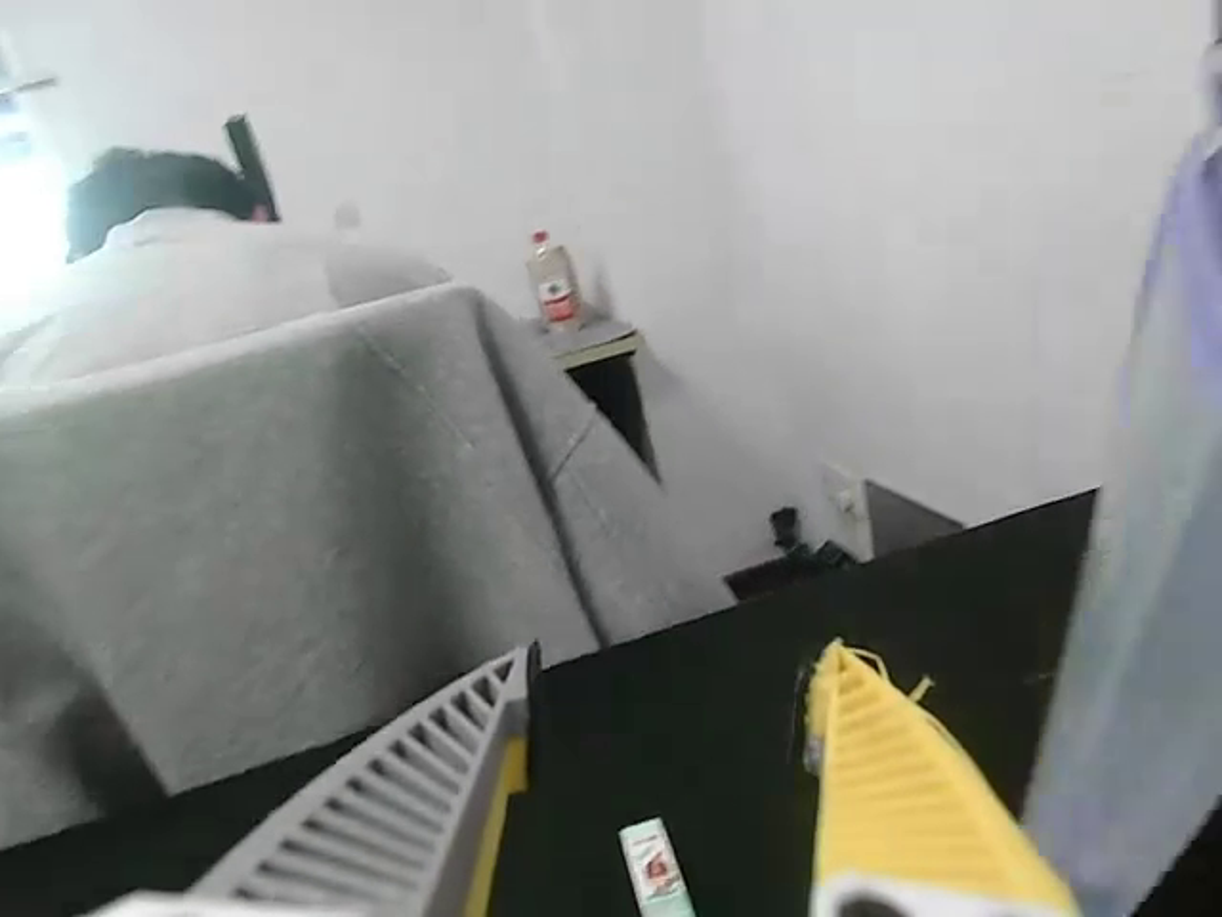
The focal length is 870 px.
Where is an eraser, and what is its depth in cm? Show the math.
Pixel: (653, 870)
Edge pixels: (631, 881), (678, 865)
Apparent size = sqrt((678 - 631)**2 + (881 - 865)**2) = 50 px
Physical size ~ 1.9 cm
Distance = focal length * physical size / apparent size = 870 * 1.9 / 50 = 33.1 cm
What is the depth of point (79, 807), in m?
0.528
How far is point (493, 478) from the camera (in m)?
0.554
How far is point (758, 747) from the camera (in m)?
0.399
